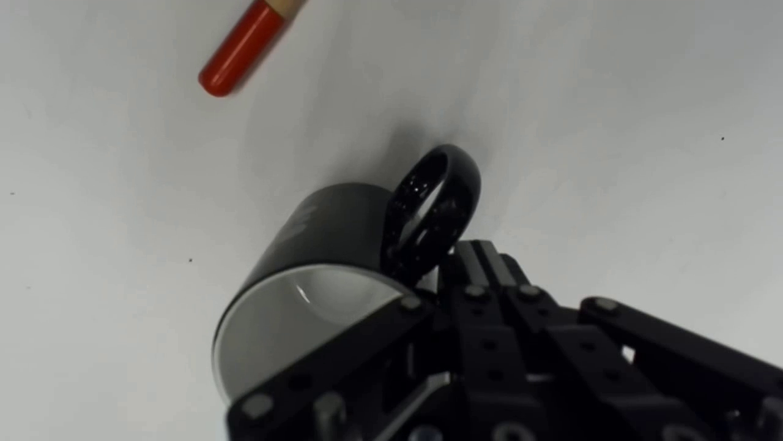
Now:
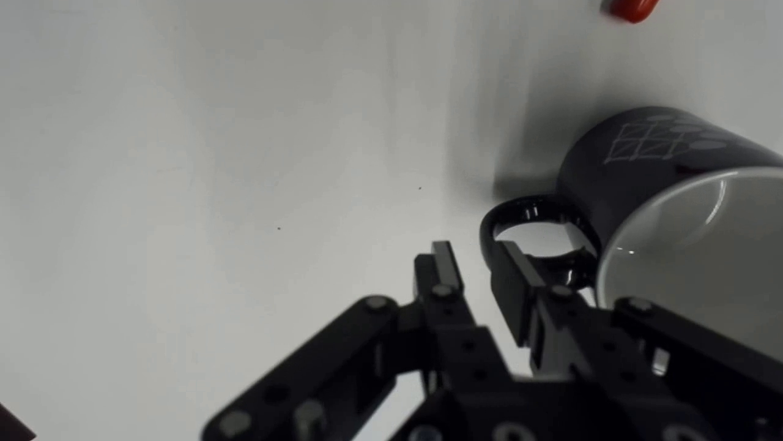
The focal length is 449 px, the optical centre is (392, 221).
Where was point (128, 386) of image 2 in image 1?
out of view
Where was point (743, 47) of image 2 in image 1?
[318, 150]
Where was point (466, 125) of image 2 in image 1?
[65, 141]
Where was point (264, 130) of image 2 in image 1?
out of view
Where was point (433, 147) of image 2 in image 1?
[28, 153]
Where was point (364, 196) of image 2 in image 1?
out of view
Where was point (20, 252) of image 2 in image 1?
out of view
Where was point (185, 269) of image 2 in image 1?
out of view
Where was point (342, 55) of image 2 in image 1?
out of view
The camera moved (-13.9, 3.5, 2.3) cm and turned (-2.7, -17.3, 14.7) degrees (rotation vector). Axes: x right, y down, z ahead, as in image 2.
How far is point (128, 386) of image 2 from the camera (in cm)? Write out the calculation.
In image 1: out of view, so can't triangulate
Depth by eye: about 39.7 cm
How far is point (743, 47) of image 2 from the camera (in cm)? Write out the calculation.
In image 1: (318, 150)
Lens distortion: small
Without the rotation = (318, 150) rotated by (2.7, 17.3, -14.7) degrees = (435, 133)
Parallax in x = 435 - 743 = -308 px
Pixels from centre = 435 - 392 = 43 px
Depth = (focal length * move right - pixels from centre * move ahead) / parallax = (449 * (-13.9) - 43 * 2.3) / (-308) = (-6241.1 - 98.9) / (-308) = -6340 / (-308) = 20.6 cm
